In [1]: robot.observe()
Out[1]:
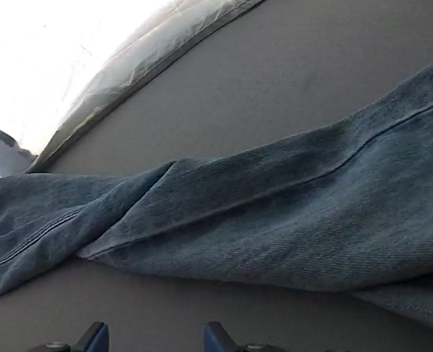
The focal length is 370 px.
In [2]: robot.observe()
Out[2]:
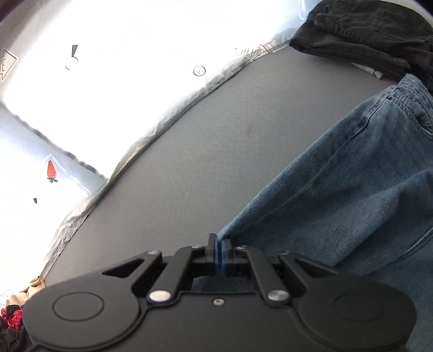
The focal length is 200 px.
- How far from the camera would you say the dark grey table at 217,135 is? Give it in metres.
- 0.474 m
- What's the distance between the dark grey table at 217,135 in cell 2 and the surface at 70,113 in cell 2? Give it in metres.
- 0.393 m
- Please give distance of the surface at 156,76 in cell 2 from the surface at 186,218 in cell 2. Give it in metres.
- 0.374 m
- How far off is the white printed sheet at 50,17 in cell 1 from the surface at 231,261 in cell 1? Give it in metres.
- 0.354 m
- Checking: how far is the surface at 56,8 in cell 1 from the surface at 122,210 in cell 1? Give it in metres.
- 0.265 m
